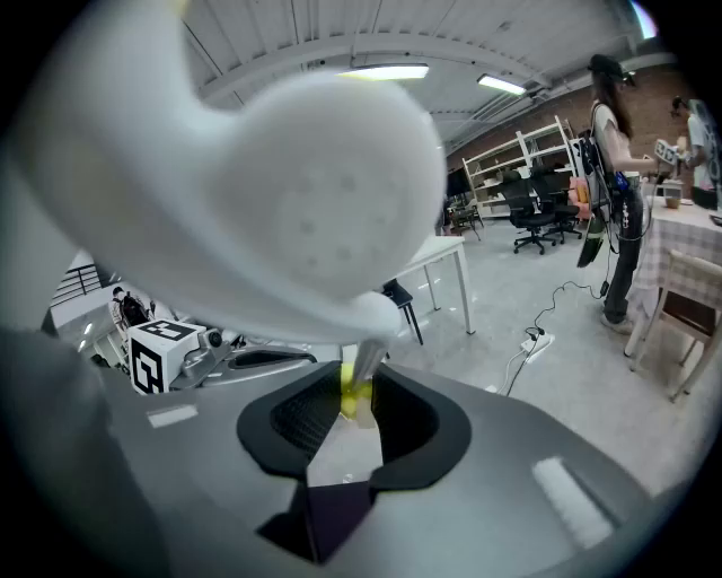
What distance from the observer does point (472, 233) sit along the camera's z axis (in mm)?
3621

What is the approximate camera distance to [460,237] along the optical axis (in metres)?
0.96

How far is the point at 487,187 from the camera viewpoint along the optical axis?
374.6 cm

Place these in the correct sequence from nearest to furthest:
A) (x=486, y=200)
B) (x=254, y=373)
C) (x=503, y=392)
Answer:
(x=254, y=373)
(x=503, y=392)
(x=486, y=200)

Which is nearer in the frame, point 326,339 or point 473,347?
point 326,339

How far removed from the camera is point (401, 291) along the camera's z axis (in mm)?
1365

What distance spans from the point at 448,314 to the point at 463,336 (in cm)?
34.4

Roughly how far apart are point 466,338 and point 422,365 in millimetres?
412

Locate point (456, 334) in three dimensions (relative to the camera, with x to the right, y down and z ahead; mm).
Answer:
(773, 425, 1243)

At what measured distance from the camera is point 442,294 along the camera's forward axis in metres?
1.87

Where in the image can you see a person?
(621, 177)

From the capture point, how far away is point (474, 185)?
159.54 inches

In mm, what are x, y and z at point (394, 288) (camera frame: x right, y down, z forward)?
(288, 52, 1455)

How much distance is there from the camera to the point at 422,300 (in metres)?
1.91

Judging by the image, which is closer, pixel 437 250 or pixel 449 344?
pixel 437 250

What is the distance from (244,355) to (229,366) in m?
0.03

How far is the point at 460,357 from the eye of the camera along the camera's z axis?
1.04 m

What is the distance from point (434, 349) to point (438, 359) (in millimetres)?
106
